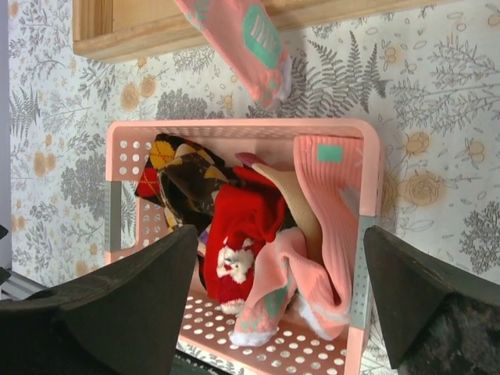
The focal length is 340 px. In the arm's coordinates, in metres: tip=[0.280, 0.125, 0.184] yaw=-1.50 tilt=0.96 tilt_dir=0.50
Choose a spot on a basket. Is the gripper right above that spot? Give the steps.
Basket: at (296, 353)
Going straight down, the gripper lands at: (384, 204)
Error right in the picture ≈ -0.064 m
Error up in the picture ≈ -0.132 m
Picture right, in the arm's axes = (cos(yaw), sin(yaw)) = (cos(-1.50), sin(-1.50)) = (0.071, -0.997)
Picture up, in the arm's axes = (-sin(yaw), cos(yaw)) = (0.997, 0.071)
Move = error right × picture right + error up × picture up = -0.064 × (0.071, -0.997) + (-0.132) × (0.997, 0.071) = (-0.136, 0.054) m
Target = tip + move = (0.280, 0.125) + (-0.136, 0.054) = (0.144, 0.179) m
Distance to move = √((-0.136)² + 0.054²) = 0.146 m
Lined up (within 0.02 m)? 0.146 ≥ 0.02, so no
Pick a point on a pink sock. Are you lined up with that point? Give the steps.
Pink sock: at (328, 155)
Going straight down, the gripper lands at: (384, 204)
Error right in the picture ≈ -0.037 m
Error up in the picture ≈ 0.044 m
Picture right, in the arm's axes = (cos(yaw), sin(yaw)) = (cos(-1.50), sin(-1.50)) = (0.071, -0.997)
Picture up, in the arm's axes = (-sin(yaw), cos(yaw)) = (0.997, 0.071)
Move = error right × picture right + error up × picture up = -0.037 × (0.071, -0.997) + 0.044 × (0.997, 0.071) = (0.041, 0.040) m
Target = tip + move = (0.280, 0.125) + (0.041, 0.040) = (0.321, 0.165) m
Distance to move = √(0.041² + 0.040²) = 0.057 m
Lined up (within 0.02 m)? 0.057 ≥ 0.02, so no
